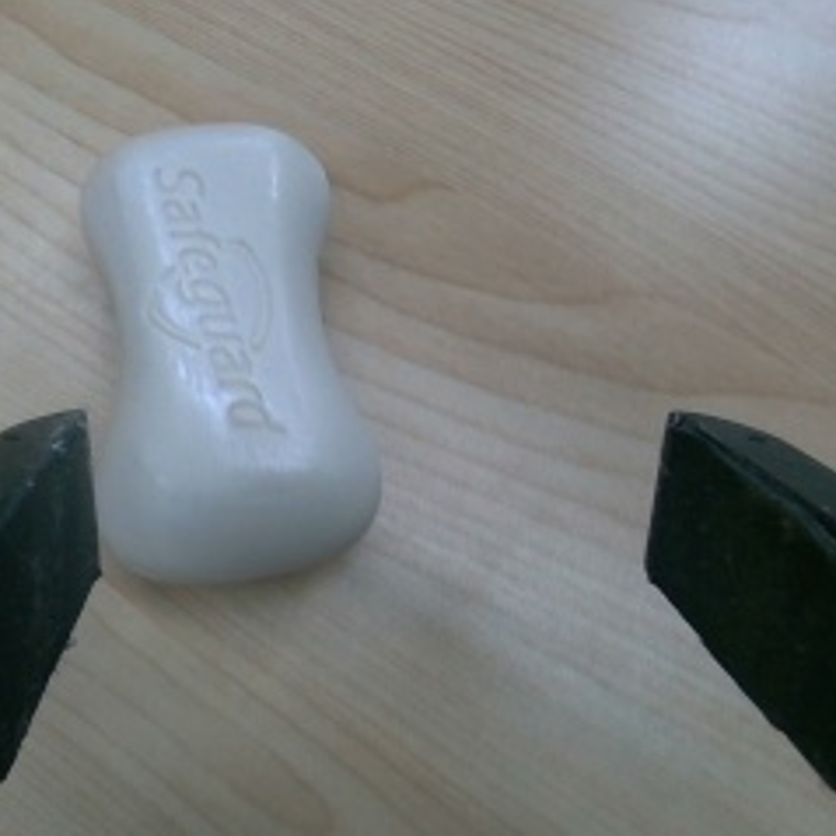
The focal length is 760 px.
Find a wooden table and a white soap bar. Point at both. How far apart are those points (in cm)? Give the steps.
Wooden table: at (694, 208), depth ~ 18.3 cm
White soap bar: at (229, 348), depth ~ 13.5 cm
Gap across the image ~ 11.3 cm
Depth gap = 18.3 - 13.5 = 4.8 cm
Total distance = sqrt(gap across the image**2 + depth gap**2) = sqrt(11.3**2 + 4.8**2) = 12.3 cm
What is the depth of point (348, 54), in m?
0.20
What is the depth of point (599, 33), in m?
0.20
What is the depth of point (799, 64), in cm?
19.8
